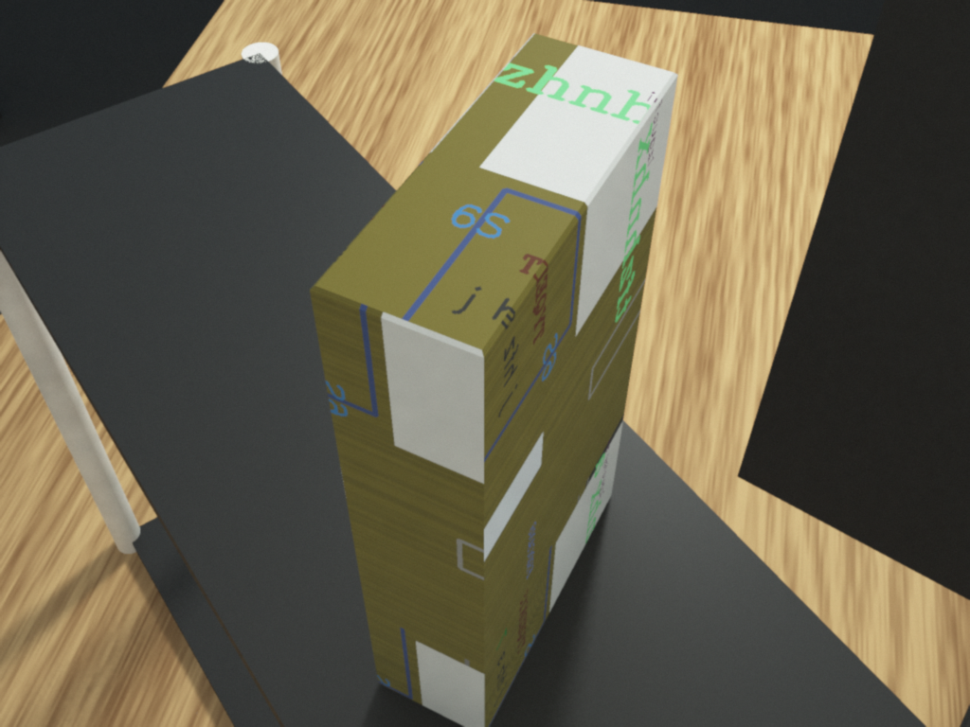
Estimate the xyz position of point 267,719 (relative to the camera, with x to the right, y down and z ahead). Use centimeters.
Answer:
(-12.8, 20.9, 63.2)

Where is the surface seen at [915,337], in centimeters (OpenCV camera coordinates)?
(19.7, -1.2, 49.2)

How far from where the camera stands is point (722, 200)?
95.3cm

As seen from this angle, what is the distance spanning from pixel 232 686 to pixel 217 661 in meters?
0.020

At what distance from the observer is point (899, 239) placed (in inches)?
18.28

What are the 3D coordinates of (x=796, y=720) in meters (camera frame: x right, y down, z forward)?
(0.091, 0.104, 0.315)

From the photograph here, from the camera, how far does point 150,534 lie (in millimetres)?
715

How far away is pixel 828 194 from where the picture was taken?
0.471 meters

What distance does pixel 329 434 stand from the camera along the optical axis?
38.3 centimetres

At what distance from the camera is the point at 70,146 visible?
49.0 cm

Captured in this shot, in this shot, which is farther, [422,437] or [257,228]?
[257,228]

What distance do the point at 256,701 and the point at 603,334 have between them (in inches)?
18.08

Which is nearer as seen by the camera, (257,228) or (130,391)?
(130,391)

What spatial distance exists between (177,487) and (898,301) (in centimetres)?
32.2

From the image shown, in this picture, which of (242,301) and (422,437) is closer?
(422,437)

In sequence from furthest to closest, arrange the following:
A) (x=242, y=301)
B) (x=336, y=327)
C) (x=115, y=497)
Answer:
(x=115, y=497) → (x=242, y=301) → (x=336, y=327)

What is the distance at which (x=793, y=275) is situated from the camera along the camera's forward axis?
0.891 meters

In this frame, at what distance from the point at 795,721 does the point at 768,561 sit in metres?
0.413

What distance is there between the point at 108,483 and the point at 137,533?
0.208 feet

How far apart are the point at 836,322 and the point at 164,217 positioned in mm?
313

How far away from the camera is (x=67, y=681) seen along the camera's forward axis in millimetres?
660

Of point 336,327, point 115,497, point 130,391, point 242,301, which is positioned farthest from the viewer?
point 115,497

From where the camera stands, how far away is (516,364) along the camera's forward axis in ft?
0.671
